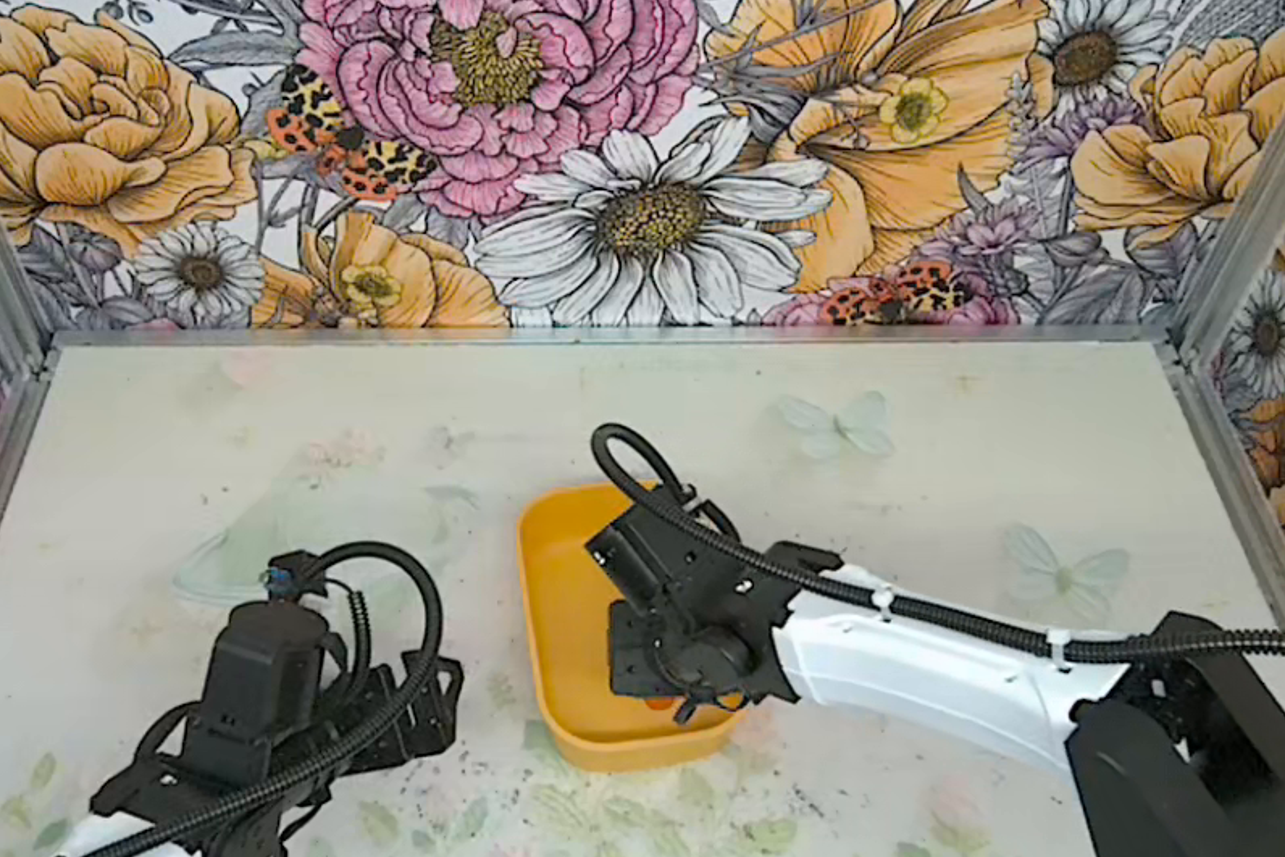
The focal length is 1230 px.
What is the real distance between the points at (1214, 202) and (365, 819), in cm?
95.3
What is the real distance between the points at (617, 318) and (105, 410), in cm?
51.6
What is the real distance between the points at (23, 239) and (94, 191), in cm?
10.3
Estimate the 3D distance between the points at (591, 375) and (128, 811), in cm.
70.8
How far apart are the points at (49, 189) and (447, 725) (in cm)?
68.1
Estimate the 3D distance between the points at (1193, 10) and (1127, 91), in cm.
8.3
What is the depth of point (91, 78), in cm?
105.7
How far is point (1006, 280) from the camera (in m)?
1.24
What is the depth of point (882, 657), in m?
0.61
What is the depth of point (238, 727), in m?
0.66
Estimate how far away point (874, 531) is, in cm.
109.6
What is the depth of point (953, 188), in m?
1.15
